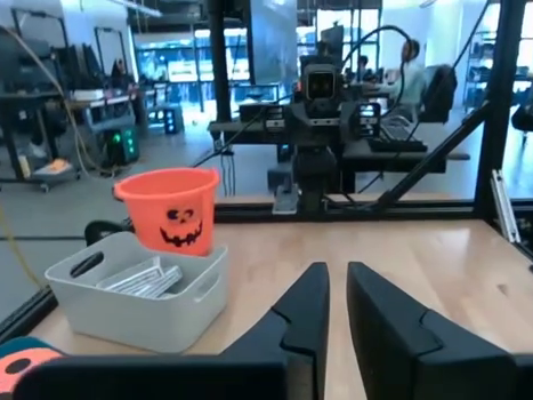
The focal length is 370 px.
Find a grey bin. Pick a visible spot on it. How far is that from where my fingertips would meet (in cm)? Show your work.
Where the fingertips would meet: pixel (334, 274), depth ~ 11.0 cm
Grey bin: pixel (158, 325), depth ~ 40.3 cm
Forward = object depth - fingertip depth = 40.3 - 11.0 = 29.3 cm
Right of the fingertips ~ -16.5 cm
Down from the fingertips ~ 10.7 cm
Distance = sqrt(forward**2 + right**2 + down**2) = sqrt(29.3**2 + (-16.5)**2 + 10.7**2) = 35.3 cm
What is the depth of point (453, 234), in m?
0.700
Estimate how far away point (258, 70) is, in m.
1.021
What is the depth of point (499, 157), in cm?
72.0
